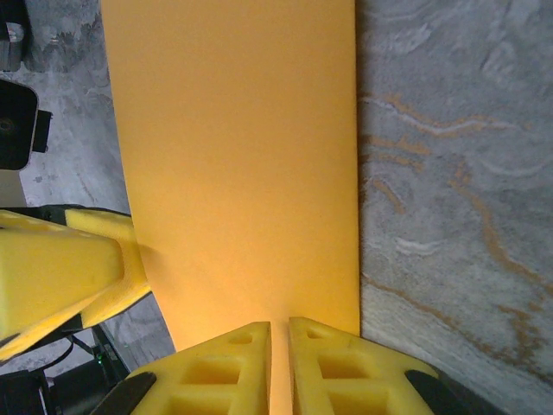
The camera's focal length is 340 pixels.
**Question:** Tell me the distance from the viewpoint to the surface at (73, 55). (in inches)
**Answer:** 9.3 inches

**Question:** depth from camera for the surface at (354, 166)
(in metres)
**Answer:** 0.068 metres

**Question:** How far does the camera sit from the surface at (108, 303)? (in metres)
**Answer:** 0.150 metres

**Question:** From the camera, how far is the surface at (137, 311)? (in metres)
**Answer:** 0.264 metres

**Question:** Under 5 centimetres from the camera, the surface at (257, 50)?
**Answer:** No

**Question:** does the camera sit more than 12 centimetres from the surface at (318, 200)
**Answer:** No

